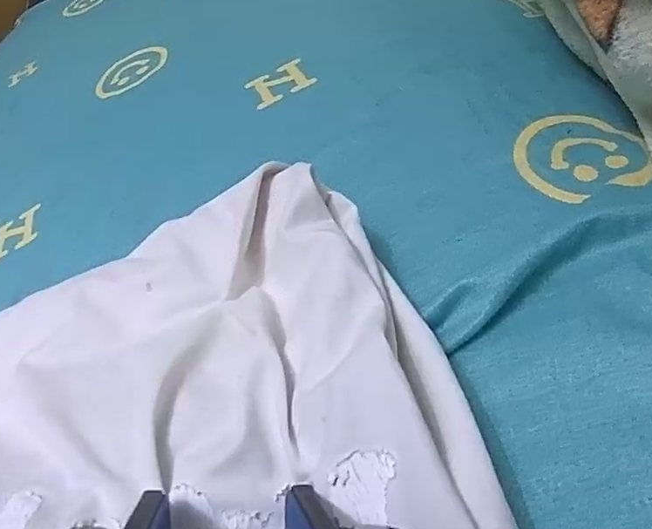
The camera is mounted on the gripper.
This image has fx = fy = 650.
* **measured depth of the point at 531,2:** 43 cm
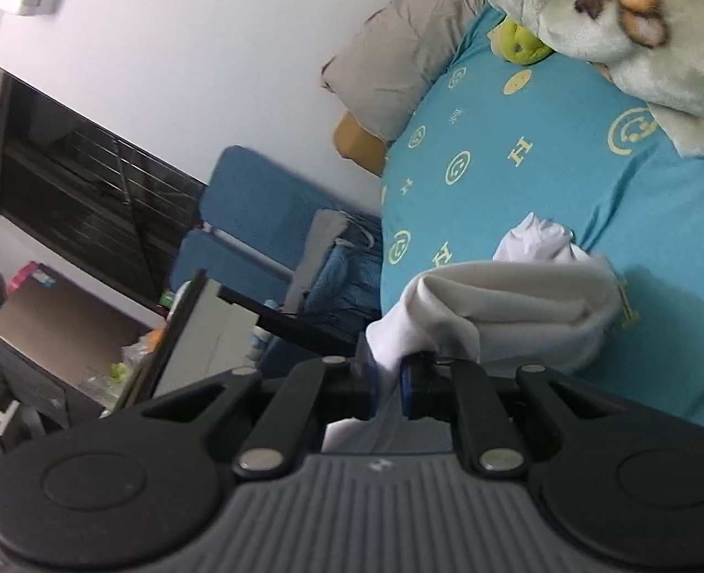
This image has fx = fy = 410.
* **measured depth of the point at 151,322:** 209 cm
